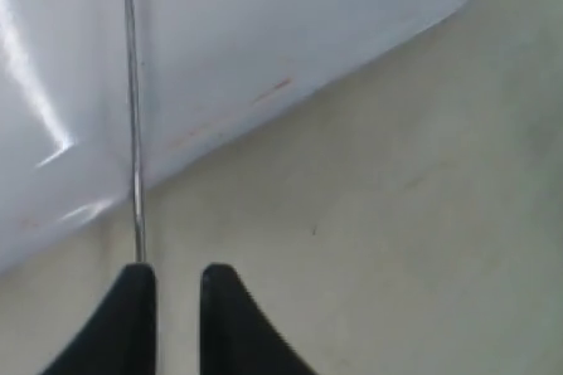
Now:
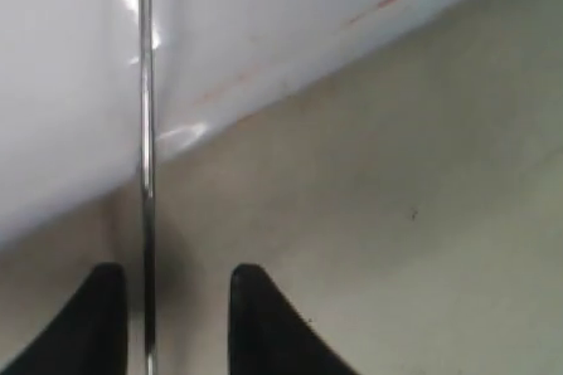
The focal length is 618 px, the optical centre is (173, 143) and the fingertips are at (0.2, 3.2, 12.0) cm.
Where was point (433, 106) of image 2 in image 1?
[322, 153]
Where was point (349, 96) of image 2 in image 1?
[265, 145]
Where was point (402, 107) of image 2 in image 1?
[301, 153]
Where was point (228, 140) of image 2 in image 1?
[188, 175]
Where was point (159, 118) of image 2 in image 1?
[143, 160]
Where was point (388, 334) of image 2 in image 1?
[303, 319]
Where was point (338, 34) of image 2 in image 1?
[254, 104]
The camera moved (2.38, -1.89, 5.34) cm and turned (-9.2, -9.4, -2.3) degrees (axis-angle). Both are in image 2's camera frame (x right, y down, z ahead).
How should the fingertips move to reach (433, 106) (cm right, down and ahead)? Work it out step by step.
Match in image 1: (322, 153)
Lens distortion: small
Corrected for the turn = (322, 153) rotated by (9.2, 9.4, 2.3) degrees = (439, 59)
Parallax in y = 59 - 106 = -47 px
Pixels from centre = 59 - 143 = -84 px
Depth = (focal length * move down - pixels from centre * move ahead) / parallax = (618 * (-1.89) - (-84) * 5.34) / (-47) = (-1168.02 - (-448.56)) / (-47) = -719.46 / (-47) = 15.3 cm
Right of the camera = (x - centre x) * depth / focal length = (433 - 173) * 15.3 / 618 = 6.4 cm
Down from the camera = (y - centre y) * depth / focal length = (106 - 143) * 15.3 / 618 = -0.9 cm
From the fingertips = (right, down, depth) - fingertips = (6.4, -0.9, 15.3) - (0.2, 3.2, 12.0) = (6.2, -4.1, 3.3) cm
Between the fingers? no
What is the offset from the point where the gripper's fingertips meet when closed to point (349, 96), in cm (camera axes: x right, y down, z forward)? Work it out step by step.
Match in image 1: (265, 145)
Lens distortion: small
Corrected for the turn = (265, 145) rotated by (9.2, 9.4, 2.3) degrees = (376, 49)
Parallax in y = 49 - 96 = -47 px
Pixels from centre = 49 - 143 = -94 px
Depth = (focal length * move down - pixels from centre * move ahead) / parallax = (618 * (-1.89) - (-94) * 5.34) / (-47) = (-1168.02 - (-501.96)) / (-47) = -666.06 / (-47) = 14.2 cm
Right of the camera = (x - centre x) * depth / focal length = (349 - 173) * 14.2 / 618 = 4.0 cm
Down from the camera = (y - centre y) * depth / focal length = (96 - 143) * 14.2 / 618 = -1.1 cm
From the fingertips = (right, down, depth) - fingertips = (4.0, -1.1, 14.2) - (0.2, 3.2, 12.0) = (3.8, -4.3, 2.2) cm
Between the fingers? no
